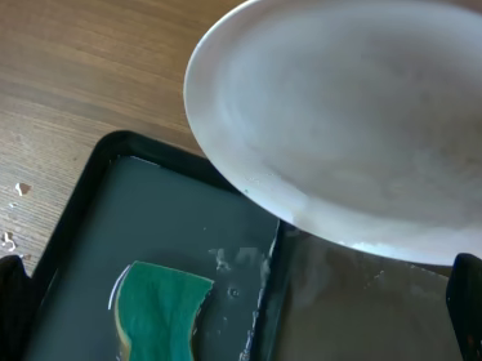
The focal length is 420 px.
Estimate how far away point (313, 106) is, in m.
0.213
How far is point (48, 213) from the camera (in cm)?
36.1
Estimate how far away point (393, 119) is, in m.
0.198
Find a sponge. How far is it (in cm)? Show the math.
Position in the image: (160, 308)
Endpoints: (110, 305), (192, 326)
Span in the image = sqrt((192 - 110)^2 + (326 - 305)^2) = 85 px
Physical span ≈ 6.9 cm
Depth = focal length * physical span / span in the image = 420 * 6.9 / 85 = 34.1 cm
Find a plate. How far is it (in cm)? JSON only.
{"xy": [420, 116], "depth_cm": 19.0}
